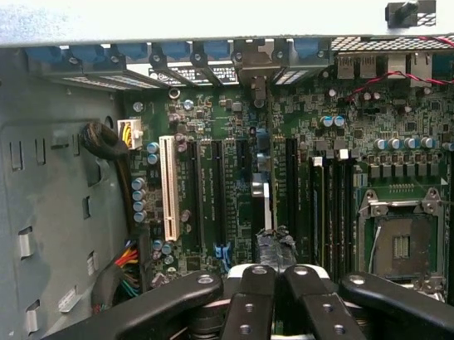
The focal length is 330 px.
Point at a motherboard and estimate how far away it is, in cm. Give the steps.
Position in the image: (339, 167)
Endpoints: (131, 161), (451, 177)
Span in pixels = sqrt((451 - 131)^2 + (177 - 161)^2) = 320 px
Actual span: about 27.6 cm
Distance = focal length * actual span / span in pixels = 330 * 27.6 / 320 = 28.5 cm
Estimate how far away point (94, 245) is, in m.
0.23
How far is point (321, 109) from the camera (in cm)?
27.5
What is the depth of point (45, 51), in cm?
14.9
